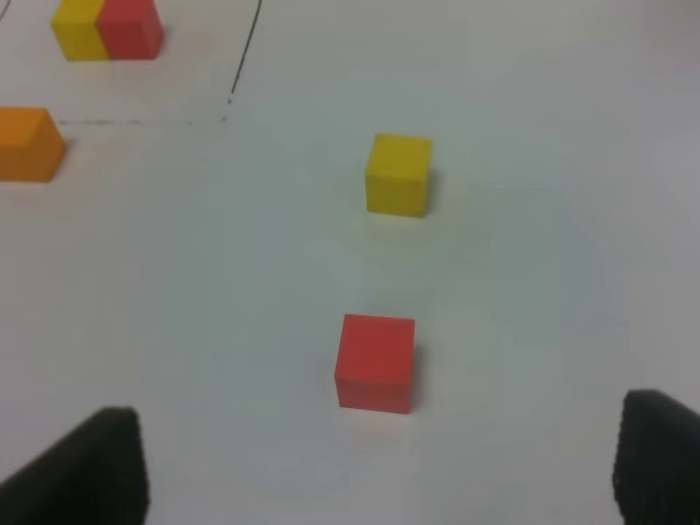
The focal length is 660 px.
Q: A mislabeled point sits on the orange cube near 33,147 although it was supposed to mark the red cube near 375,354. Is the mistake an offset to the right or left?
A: Left
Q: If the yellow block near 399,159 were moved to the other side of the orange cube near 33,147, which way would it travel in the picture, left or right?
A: Left
